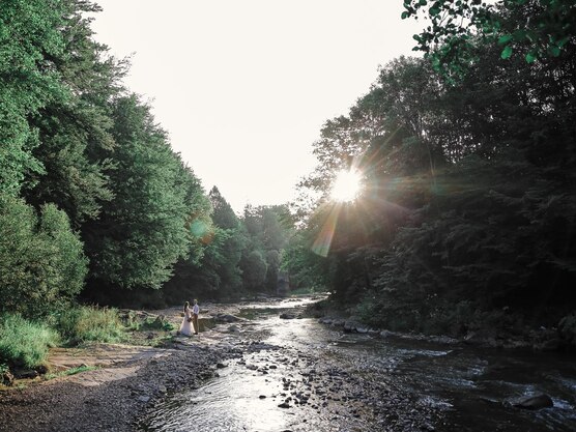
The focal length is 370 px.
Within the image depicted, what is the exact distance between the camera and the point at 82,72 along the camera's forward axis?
1949 centimetres

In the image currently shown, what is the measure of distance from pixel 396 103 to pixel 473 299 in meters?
18.9

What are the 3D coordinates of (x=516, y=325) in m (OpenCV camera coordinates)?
(10.95, 5.28, 18.25)

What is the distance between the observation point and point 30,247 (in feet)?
31.8

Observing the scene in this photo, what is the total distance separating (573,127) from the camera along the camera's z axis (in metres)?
18.6

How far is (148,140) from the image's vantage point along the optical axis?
104ft

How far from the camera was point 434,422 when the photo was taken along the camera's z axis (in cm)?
835

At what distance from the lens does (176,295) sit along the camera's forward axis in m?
49.0

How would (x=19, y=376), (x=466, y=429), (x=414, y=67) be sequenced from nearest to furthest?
1. (x=466, y=429)
2. (x=19, y=376)
3. (x=414, y=67)

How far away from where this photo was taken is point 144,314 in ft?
84.9

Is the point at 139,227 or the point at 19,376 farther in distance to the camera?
the point at 139,227

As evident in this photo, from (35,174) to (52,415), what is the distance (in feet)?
47.8

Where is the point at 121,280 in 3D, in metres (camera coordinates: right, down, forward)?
(-11.99, 4.63, 26.21)

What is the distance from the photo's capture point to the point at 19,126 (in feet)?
37.6

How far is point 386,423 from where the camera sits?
26.9 feet

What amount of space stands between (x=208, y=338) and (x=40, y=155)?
12.9 metres

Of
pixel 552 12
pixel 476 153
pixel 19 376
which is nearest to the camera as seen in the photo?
pixel 552 12

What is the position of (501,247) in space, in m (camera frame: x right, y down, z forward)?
(10.10, 1.47, 17.95)

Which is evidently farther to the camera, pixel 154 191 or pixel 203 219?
pixel 203 219

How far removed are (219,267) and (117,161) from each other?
3894 centimetres

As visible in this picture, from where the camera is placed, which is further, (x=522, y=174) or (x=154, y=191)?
(x=154, y=191)

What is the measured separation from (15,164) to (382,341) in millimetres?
17996

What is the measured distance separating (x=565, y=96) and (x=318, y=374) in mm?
20586
